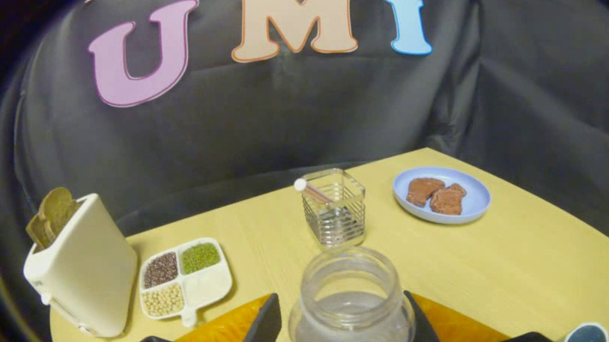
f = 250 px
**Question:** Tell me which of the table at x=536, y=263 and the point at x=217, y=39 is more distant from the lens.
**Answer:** The point at x=217, y=39, it's more distant.

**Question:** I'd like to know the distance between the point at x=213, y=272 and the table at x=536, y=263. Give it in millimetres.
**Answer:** The distance is about 466mm.

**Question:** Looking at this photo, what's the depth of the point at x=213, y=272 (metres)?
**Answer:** Estimated at 0.285m.

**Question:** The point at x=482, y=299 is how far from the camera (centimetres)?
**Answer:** About 19.4cm from the camera.

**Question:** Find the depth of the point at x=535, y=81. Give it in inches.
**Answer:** Roughly 23.9in from the viewpoint.

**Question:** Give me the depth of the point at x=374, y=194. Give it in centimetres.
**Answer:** 46.6cm, roughly.

